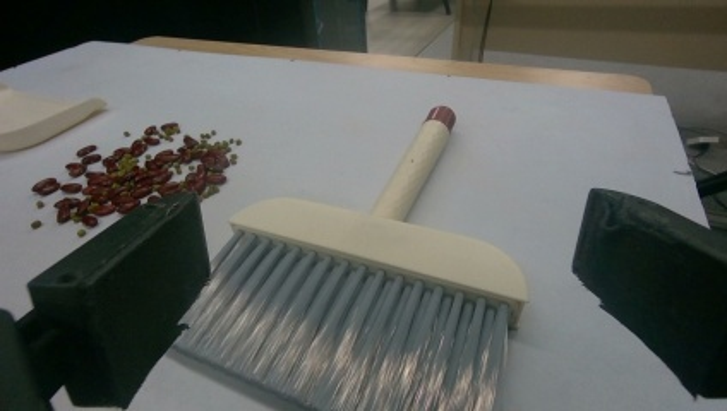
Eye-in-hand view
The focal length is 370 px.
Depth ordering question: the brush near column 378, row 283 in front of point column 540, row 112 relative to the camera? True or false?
true
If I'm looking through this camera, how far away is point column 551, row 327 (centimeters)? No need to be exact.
17
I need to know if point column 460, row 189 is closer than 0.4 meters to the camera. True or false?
true
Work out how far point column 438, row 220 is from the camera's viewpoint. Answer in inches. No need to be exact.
9
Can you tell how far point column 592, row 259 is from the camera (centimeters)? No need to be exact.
8
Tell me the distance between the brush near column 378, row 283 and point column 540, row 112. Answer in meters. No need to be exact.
0.24
